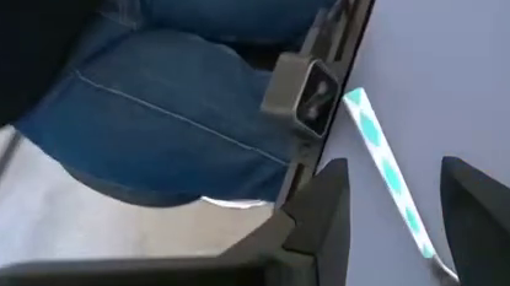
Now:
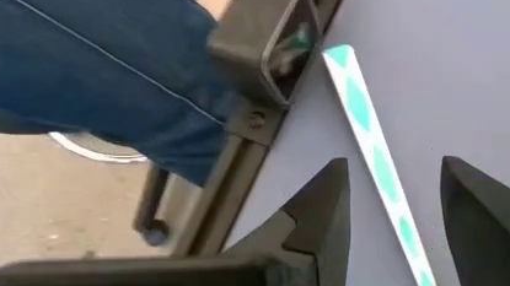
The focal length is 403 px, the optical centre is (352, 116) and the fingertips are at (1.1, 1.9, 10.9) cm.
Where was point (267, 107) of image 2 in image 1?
[310, 139]
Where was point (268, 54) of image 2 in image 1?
[296, 110]
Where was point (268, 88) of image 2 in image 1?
[305, 130]
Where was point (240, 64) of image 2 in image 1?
[281, 119]
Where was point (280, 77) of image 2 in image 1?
[311, 121]
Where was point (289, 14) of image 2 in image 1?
[306, 81]
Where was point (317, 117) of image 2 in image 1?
[344, 142]
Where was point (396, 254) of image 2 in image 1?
[404, 232]
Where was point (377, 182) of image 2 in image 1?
[388, 182]
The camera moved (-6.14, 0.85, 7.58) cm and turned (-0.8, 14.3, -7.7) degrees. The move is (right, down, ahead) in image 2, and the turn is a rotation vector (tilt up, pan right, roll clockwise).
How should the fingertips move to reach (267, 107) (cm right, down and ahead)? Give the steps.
Match in image 1: (310, 139)
Lens distortion: small
With the camera's turn undone = (310, 139) rotated by (0.8, -14.3, 7.7) degrees = (201, 121)
Parallax in x = 201 − 267 = -66 px
Pixels from centre = 201 − 352 = -151 px
Depth = (focal length × move right − pixels from centre × move ahead) ÷ parallax = (403 × (-6.14) − (-151) × 7.58) ÷ (-66) = (-2474.42 − (-1144.58)) ÷ (-66) = -1329.84 ÷ (-66) = 20.1 cm
Right of the camera = (x − centre x) × depth ÷ focal length = (267 − 352) × 20.1 ÷ 403 = -4.2 cm
Down from the camera = (y − centre y) × depth ÷ focal length = (107 − 116) × 20.1 ÷ 403 = -0.4 cm
From the fingertips = (right, down, depth) − fingertips = (-4.2, -0.4, 20.1) − (1.1, 1.9, 10.9) = (-5.3, -2.3, 9.2) cm
Would closing now pinch that exact spot? no
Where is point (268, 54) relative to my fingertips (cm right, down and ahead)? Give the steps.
Match in image 1: (296, 110)
Lens distortion: small
With the camera's turn undone = (296, 110) rotated by (0.8, -14.3, 7.7) degrees = (190, 89)
Parallax in x = 190 − 268 = -78 px
Pixels from centre = 190 − 352 = -162 px
Depth = (focal length × move right − pixels from centre × move ahead) ÷ parallax = (403 × (-6.14) − (-162) × 7.58) ÷ (-78) = (-2474.42 − (-1227.96)) ÷ (-78) = -1246.46 ÷ (-78) = 16.0 cm
Right of the camera = (x − centre x) × depth ÷ focal length = (268 − 352) × 16.0 ÷ 403 = -3.3 cm
Down from the camera = (y − centre y) × depth ÷ focal length = (54 − 116) × 16.0 ÷ 403 = -2.5 cm
From the fingertips = (right, down, depth) − fingertips = (-3.3, -2.5, 16.0) − (1.1, 1.9, 10.9) = (-4.4, -4.4, 5.1) cm
Would closing now pinch that exact spot? no
